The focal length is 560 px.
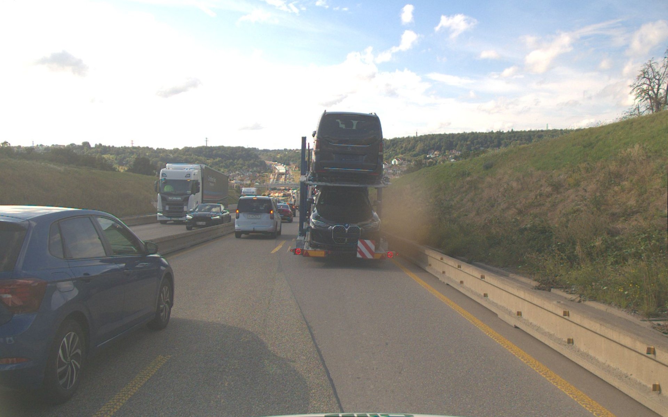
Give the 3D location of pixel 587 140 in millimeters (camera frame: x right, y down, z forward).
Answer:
(13648, -3390, 30871)

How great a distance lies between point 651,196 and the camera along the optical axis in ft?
60.4

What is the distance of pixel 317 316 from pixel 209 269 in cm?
613

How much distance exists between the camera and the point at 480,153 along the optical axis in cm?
5625

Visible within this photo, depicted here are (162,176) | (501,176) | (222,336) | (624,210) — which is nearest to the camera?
(222,336)

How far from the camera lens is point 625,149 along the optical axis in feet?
75.7

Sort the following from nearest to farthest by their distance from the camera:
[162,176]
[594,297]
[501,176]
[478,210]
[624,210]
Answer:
[594,297]
[624,210]
[478,210]
[501,176]
[162,176]

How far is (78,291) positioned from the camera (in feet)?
14.1

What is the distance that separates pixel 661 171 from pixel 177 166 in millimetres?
30806

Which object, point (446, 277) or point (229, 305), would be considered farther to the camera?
point (446, 277)

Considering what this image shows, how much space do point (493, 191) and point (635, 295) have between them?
2539 cm

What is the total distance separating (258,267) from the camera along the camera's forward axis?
13.9 metres

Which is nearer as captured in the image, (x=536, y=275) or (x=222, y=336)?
(x=222, y=336)

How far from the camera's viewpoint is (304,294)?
32.0 ft

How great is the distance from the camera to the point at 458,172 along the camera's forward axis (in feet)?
175

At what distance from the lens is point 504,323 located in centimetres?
759

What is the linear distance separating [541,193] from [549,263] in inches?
481

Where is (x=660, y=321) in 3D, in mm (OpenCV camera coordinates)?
(4463, 1542, 7809)

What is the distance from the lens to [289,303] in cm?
887

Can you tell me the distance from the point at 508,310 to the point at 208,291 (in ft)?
16.9

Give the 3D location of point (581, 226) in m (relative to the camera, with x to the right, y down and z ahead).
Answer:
(5.27, 0.45, 12.24)

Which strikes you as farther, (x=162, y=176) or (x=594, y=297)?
(x=162, y=176)

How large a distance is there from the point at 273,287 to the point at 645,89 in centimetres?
6576
